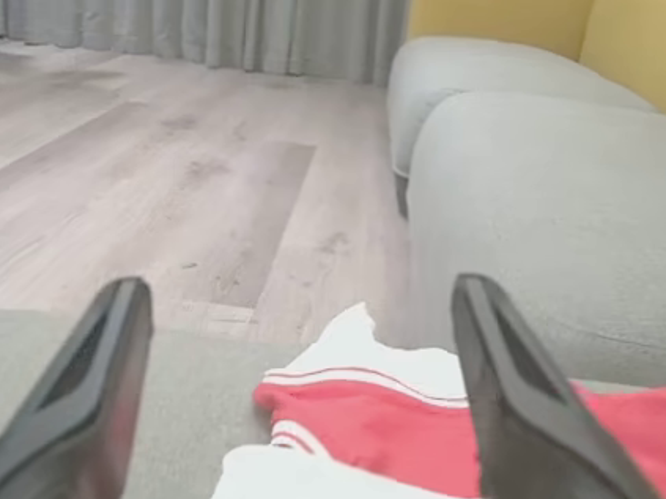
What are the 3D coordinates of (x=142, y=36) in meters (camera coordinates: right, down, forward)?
(-0.917, -1.025, 3.645)

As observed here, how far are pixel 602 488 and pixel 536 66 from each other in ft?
6.98

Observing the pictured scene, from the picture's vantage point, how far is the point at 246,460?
0.29 metres

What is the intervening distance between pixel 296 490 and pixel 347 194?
1.73 metres

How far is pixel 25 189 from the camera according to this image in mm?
1704

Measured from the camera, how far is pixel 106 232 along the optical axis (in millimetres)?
1533

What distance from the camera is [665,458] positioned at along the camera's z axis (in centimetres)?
35.0

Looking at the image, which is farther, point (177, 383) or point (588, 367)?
point (588, 367)

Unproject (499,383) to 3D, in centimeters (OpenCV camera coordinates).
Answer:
(1.8, 1.4, 8.3)

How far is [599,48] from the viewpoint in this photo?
2.51 metres

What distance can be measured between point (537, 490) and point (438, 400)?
12.43 inches

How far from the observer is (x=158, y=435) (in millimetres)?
340

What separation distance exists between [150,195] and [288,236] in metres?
0.36

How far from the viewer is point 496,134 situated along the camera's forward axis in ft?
3.90

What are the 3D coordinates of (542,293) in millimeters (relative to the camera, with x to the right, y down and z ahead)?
(176, 37, 660)

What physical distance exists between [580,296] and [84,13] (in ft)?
11.44

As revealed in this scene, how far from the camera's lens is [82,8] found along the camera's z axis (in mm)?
3606

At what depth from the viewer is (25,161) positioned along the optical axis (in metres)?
1.91

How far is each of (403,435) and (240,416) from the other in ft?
0.25
